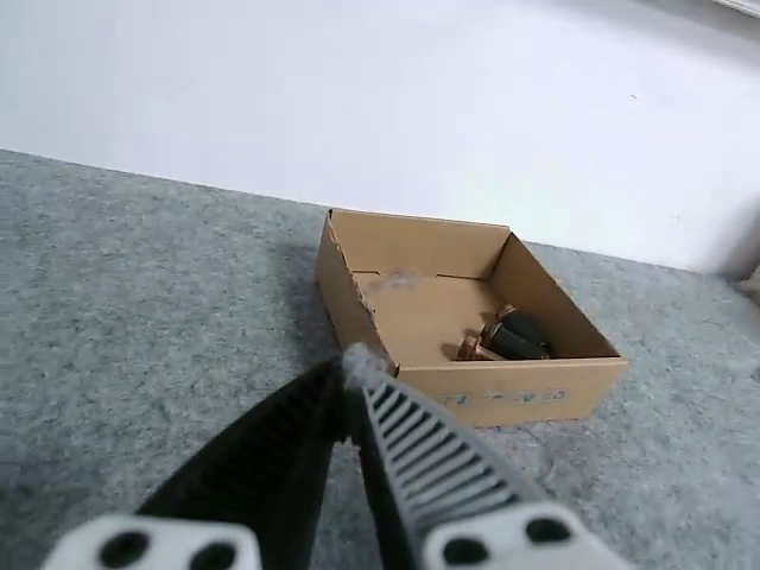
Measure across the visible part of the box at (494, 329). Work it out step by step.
True size ≈ 20.2 cm
Opposite edges: (325, 220), (600, 397)
Apparent size = √((600 − 325)² + (397 − 220)²) = 327 px
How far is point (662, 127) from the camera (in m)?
0.507
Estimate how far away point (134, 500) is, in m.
0.219
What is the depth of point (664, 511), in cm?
28.5
